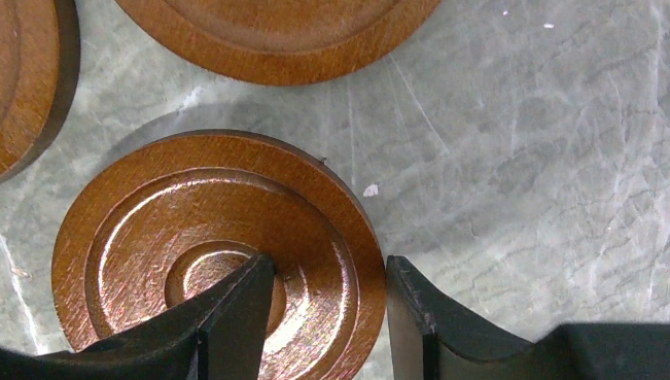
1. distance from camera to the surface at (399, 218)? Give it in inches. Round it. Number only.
6
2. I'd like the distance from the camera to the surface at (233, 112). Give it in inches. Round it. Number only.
6
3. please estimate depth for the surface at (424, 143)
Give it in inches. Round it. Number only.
6
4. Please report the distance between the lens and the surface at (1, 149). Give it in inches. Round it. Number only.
5
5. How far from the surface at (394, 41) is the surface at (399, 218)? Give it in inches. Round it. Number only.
2
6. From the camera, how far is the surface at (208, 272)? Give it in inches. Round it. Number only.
6
